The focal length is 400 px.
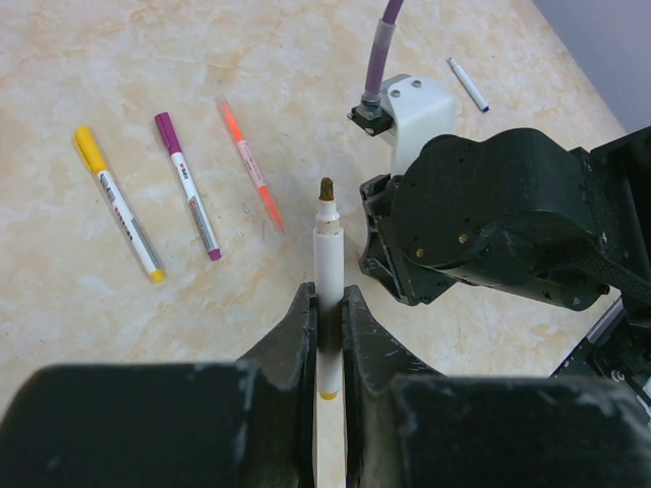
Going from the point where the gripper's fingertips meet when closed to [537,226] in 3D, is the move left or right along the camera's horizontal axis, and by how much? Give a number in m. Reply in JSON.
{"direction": "right", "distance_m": 0.074}

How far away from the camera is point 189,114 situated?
36.6 cm

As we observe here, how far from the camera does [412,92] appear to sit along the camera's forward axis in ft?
0.82

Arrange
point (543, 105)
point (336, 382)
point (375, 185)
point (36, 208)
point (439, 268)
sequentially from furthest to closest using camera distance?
point (543, 105) > point (36, 208) > point (375, 185) > point (439, 268) > point (336, 382)

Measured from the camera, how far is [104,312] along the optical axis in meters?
0.29

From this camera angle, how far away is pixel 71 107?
330 millimetres

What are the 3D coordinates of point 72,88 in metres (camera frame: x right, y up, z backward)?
(-0.220, 0.133, -0.335)

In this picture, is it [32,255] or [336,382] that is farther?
[32,255]

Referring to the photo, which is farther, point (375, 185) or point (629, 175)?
point (375, 185)

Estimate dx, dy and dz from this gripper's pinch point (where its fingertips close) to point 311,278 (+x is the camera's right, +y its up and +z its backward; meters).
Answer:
(-0.018, -0.011, -0.212)

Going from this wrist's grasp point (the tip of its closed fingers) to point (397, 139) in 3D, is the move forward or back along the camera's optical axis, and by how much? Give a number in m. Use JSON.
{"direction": "forward", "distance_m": 0.097}

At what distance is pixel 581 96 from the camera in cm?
60.4

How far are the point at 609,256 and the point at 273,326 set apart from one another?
0.25 m

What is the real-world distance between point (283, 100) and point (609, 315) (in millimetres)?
461

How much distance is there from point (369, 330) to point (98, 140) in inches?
12.91

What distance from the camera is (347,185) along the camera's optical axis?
1.327 ft

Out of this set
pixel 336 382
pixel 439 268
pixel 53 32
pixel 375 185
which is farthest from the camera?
pixel 53 32

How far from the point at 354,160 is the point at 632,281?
0.29 meters

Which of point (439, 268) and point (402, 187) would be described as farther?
point (402, 187)

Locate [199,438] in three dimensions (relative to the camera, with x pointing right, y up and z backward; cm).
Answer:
(-1.0, -1.5, -3.1)

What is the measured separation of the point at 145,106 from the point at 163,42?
0.248 feet

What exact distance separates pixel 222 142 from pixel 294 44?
0.15 m

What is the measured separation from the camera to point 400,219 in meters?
0.18

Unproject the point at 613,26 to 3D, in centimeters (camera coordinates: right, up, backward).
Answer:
(43.7, 33.6, -60.7)

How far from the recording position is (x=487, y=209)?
0.14 metres

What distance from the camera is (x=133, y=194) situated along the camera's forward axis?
0.33 m

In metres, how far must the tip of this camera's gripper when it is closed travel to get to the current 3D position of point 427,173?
0.07
